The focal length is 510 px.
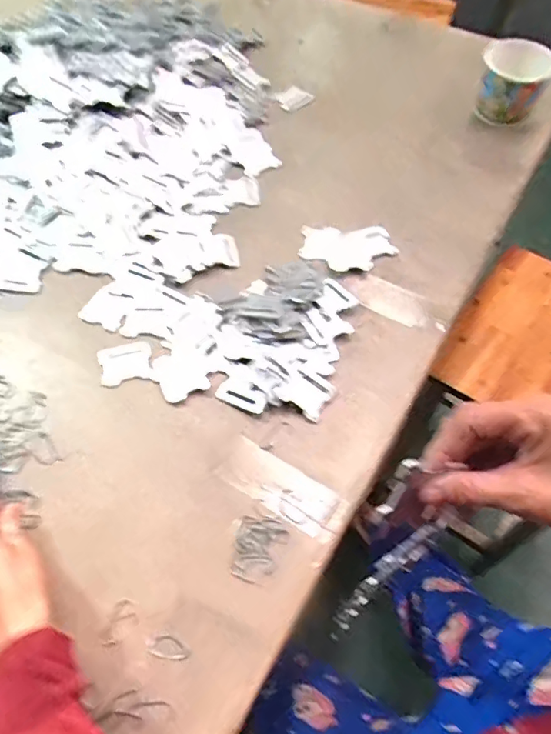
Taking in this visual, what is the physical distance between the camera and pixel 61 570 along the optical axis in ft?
1.474

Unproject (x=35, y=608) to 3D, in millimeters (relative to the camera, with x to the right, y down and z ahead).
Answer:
(-171, 172, 367)

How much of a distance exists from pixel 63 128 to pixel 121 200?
0.129 metres

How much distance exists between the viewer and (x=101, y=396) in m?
0.536

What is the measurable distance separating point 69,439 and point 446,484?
0.377 meters

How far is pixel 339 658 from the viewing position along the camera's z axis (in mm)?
885

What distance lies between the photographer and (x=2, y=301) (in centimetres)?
59.6

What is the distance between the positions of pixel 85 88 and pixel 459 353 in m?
0.617

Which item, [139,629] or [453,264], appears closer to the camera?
[139,629]

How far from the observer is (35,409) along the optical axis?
1.724 ft

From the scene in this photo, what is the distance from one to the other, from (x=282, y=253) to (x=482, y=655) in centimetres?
50.4

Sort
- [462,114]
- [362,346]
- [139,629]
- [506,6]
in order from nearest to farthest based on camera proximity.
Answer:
[139,629] → [362,346] → [462,114] → [506,6]

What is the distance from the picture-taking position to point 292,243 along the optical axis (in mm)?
621

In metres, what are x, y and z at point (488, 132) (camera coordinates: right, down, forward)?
(0.300, -0.330, 0.725)

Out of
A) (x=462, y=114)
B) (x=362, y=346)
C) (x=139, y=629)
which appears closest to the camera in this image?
(x=139, y=629)

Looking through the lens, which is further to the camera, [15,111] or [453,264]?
[15,111]

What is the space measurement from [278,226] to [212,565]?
15.93 inches

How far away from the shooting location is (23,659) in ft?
1.088

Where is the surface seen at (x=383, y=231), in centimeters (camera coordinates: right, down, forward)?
(13.2, -16.5, 62.9)

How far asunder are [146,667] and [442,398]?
0.497 m

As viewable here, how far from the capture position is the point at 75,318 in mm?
581

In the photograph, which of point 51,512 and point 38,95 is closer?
point 51,512

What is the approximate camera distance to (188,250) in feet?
2.025
